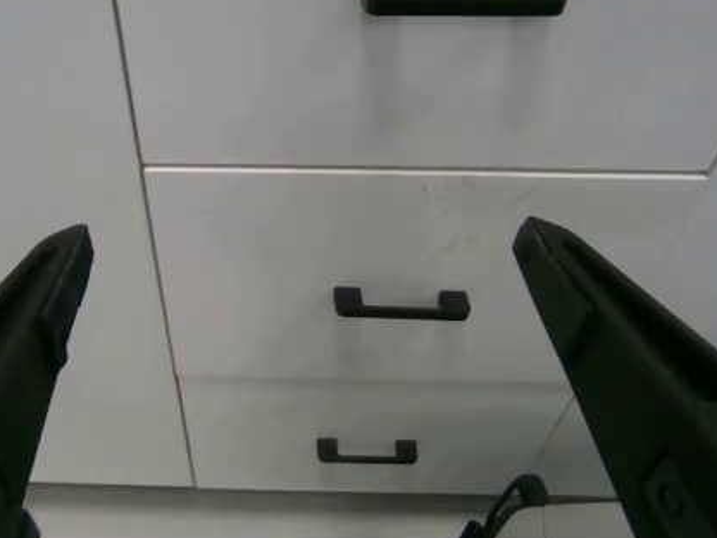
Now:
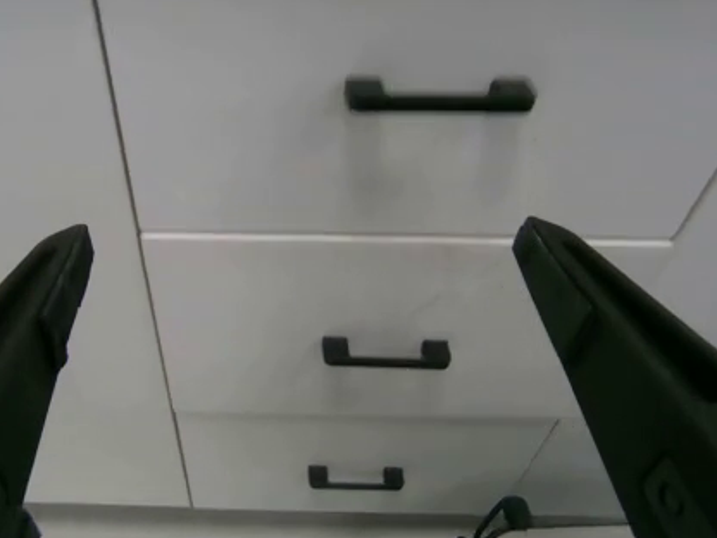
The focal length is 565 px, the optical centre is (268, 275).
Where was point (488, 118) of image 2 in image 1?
[514, 23]
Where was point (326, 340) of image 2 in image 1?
[338, 291]
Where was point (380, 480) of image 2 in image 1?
[392, 453]
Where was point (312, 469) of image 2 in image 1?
[321, 442]
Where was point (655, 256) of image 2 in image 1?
[686, 192]
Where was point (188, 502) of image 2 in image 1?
[191, 481]
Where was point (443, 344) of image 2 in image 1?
[462, 294]
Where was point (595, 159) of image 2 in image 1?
[626, 77]
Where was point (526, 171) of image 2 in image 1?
[553, 92]
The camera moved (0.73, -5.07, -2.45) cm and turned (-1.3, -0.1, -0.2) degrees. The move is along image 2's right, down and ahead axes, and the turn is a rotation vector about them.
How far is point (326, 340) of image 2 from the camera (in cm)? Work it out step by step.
Match in image 1: (338, 291)
Lens distortion: small
Corrected for the turn = (338, 291) rotated by (1.3, 0.1, 0.2) degrees = (339, 278)
Shift in y = 278 - 340 = -62 px
Pixels from centre = 278 - 275 = 3 px
Depth = (focal length * move down - pixels from centre * move ahead) / shift = (565 * (-5.07) - 3 * (-2.45)) / (-62) = (-2864.55 - (-7.35)) / (-62) = -2857.2 / (-62) = 46.1 cm
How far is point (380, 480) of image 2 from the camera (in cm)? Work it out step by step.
Match in image 1: (392, 453)
Lens distortion: small
Corrected for the turn = (392, 453) rotated by (1.3, 0.1, 0.2) degrees = (392, 440)
Shift in y = 440 - 480 = -40 px
Pixels from centre = 440 - 275 = 165 px
Depth = (focal length * move down - pixels from centre * move ahead) / shift = (565 * (-5.07) - 165 * (-2.45)) / (-40) = (-2864.55 - (-404.25)) / (-40) = -2460.3 / (-40) = 61.5 cm
